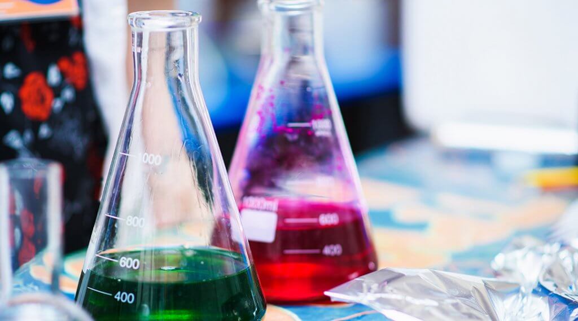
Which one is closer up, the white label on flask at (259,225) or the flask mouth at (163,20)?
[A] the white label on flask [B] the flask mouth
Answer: B
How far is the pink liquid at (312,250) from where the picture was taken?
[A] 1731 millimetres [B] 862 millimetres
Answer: B
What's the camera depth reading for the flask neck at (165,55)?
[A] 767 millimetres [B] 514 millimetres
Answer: A
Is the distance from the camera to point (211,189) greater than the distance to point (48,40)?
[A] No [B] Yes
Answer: A
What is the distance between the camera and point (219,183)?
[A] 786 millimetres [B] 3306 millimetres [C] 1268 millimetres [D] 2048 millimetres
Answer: A
